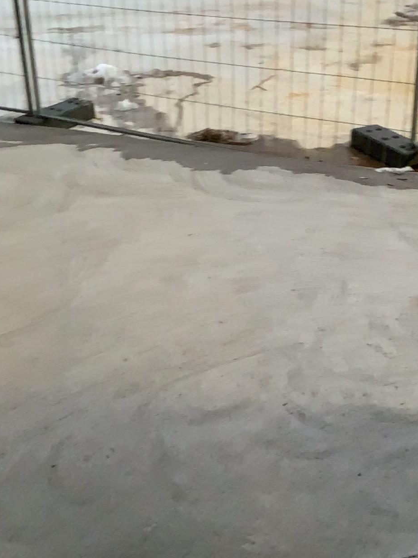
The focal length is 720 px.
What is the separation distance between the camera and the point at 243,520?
5.88 ft

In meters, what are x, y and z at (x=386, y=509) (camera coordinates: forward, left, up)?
(1.79, -0.43, -0.56)

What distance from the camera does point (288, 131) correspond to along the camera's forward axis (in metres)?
4.53

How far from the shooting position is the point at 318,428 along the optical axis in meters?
2.09

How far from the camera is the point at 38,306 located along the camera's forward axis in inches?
114

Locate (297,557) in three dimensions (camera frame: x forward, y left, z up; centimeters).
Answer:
(168, -20, -63)

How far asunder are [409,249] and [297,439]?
1386mm

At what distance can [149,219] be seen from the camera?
3.67 m

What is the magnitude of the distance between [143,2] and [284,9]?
104cm

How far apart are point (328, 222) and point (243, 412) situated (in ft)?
5.03

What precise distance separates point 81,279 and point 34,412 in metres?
0.92

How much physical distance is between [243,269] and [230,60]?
197 centimetres

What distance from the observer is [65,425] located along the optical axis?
2.18 meters

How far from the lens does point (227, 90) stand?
4.60 meters

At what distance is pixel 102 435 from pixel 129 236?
151 centimetres

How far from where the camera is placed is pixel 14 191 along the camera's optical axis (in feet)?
13.6

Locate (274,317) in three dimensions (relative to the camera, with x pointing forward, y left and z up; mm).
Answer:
(2683, -244, -141)

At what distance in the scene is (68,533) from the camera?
1.79 metres
